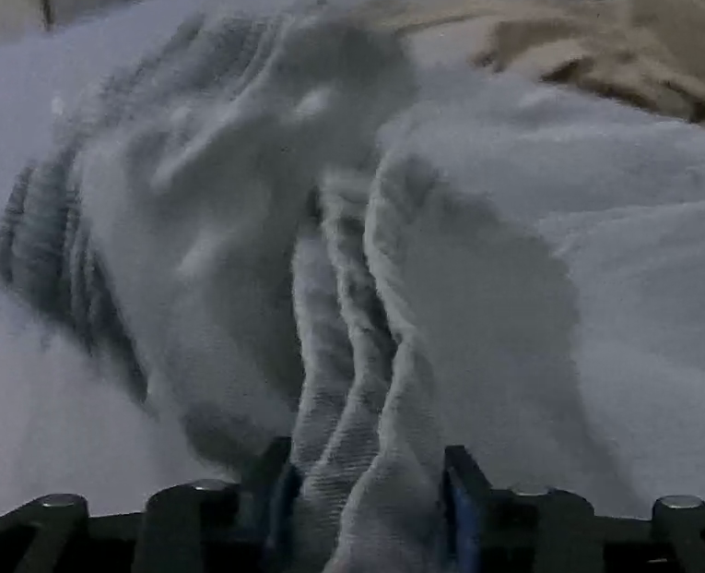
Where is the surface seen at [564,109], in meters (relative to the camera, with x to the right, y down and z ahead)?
(0.097, -0.082, 0.301)

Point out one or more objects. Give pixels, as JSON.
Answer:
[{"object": "light blue fleece garment", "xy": [653, 321]}]

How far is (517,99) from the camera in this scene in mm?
308

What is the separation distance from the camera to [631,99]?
34.2 centimetres

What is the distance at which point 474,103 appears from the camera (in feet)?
1.02

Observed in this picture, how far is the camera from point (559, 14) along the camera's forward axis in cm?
40.9

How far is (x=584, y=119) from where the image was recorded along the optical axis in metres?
0.29

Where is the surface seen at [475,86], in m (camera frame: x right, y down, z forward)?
(0.059, -0.096, 0.319)

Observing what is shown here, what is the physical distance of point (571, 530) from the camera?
85 millimetres

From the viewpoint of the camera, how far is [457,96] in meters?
0.32

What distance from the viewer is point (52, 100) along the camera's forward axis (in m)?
0.53
